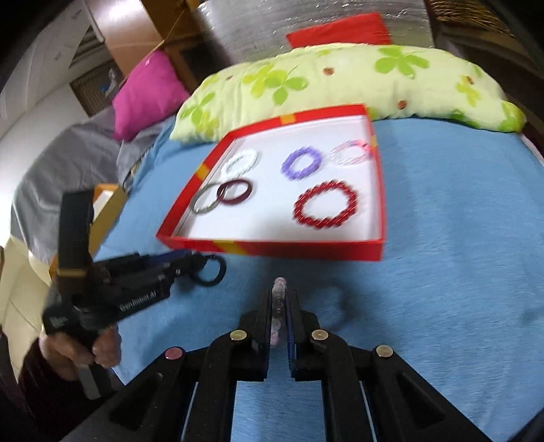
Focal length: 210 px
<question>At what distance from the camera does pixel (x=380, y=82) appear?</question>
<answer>About 23.3 cm</answer>
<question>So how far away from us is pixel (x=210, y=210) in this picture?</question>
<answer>About 27.6 cm</answer>
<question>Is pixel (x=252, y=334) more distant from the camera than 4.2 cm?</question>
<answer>Yes</answer>
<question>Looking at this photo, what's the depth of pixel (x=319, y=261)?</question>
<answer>About 17.8 cm</answer>
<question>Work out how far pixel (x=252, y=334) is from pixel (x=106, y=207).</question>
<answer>About 60.6 cm</answer>
